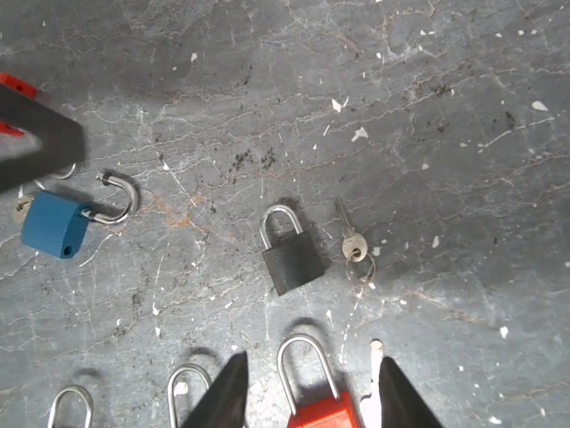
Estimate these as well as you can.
Which side should I shove the blue padlock at x=54, y=223 from, right or left, so it slides out of the frame across the more distant side edge? Left
To approach the blue padlock at x=54, y=223 from its side facing toward the gripper, should you come in from the right or left, in the camera's view? Right
